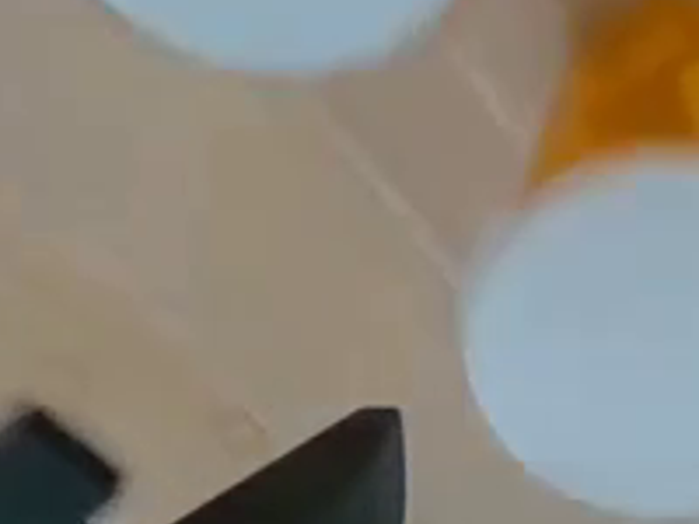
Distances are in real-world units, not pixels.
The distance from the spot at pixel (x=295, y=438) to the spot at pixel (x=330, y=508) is 15.2 cm.
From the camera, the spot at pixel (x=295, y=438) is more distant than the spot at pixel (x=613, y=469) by 11.3 cm.
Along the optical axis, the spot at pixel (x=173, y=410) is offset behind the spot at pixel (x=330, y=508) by 15.4 cm.
